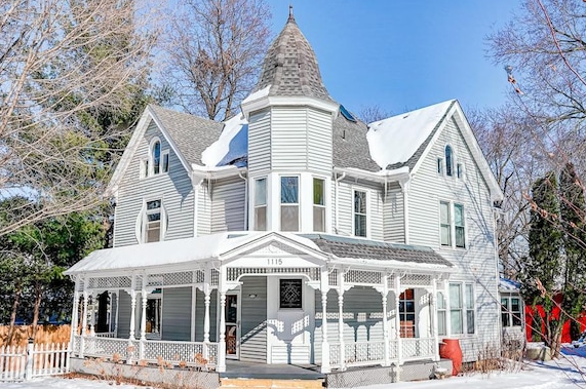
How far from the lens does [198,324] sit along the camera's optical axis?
18.2m

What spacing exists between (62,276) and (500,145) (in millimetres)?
24689

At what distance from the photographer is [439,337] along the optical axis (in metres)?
19.5

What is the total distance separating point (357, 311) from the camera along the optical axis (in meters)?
17.8

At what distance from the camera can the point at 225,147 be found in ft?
67.2

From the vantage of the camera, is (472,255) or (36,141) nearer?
(36,141)

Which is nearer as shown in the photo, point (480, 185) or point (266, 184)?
point (266, 184)

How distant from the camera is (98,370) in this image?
17048mm

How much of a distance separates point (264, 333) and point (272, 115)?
629 centimetres

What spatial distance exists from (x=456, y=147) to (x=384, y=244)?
6.38m

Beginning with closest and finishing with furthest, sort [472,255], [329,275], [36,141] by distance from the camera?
[36,141] → [329,275] → [472,255]

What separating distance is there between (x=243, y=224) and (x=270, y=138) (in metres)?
2.85

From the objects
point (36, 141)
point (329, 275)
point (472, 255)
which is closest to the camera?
point (36, 141)

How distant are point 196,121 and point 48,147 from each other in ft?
36.7

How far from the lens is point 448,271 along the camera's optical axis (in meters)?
17.8

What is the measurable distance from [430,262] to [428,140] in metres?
4.75

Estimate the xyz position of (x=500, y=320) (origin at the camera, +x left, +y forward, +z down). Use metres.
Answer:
(-7.82, 22.02, 4.76)

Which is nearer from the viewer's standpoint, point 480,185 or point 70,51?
point 70,51

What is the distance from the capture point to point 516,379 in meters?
16.6

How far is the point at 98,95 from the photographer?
11.1 m

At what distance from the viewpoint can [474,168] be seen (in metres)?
22.7

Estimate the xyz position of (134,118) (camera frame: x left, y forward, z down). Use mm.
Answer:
(6792, 25155, -3263)

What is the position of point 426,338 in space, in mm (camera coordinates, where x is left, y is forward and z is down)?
(-3919, 17139, 4221)
